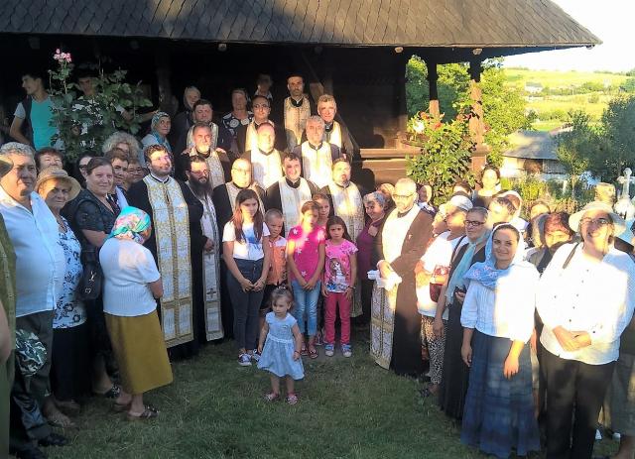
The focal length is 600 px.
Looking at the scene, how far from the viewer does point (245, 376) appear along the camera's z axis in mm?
5145

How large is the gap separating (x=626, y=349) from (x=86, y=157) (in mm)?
4328

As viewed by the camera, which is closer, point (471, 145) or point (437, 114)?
point (471, 145)

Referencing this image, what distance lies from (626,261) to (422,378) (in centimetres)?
217

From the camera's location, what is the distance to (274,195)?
5.91 meters

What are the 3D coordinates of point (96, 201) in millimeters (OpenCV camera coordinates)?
(-1585, -199, 4281)

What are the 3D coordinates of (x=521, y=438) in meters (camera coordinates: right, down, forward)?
(1.29, 1.33, 3.78)

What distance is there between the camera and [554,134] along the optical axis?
5009 centimetres

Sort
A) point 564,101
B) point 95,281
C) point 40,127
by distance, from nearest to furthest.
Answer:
point 95,281 → point 40,127 → point 564,101

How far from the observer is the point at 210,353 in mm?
5703

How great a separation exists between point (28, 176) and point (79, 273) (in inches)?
32.4

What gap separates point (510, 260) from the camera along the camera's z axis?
3686 mm

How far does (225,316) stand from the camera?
6.04 metres

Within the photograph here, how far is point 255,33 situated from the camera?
22.9 feet

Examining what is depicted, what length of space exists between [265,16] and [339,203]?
9.02 ft

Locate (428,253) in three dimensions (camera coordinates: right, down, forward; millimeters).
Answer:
(877, 189, 4727)

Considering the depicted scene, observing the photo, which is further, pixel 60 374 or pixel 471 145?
pixel 471 145

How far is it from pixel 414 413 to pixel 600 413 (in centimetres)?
130

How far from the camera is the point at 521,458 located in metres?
3.89

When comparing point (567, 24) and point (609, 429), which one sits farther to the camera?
point (567, 24)

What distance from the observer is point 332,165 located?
607 centimetres

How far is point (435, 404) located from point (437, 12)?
17.5 ft

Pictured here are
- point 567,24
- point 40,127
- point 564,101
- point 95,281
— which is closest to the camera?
point 95,281
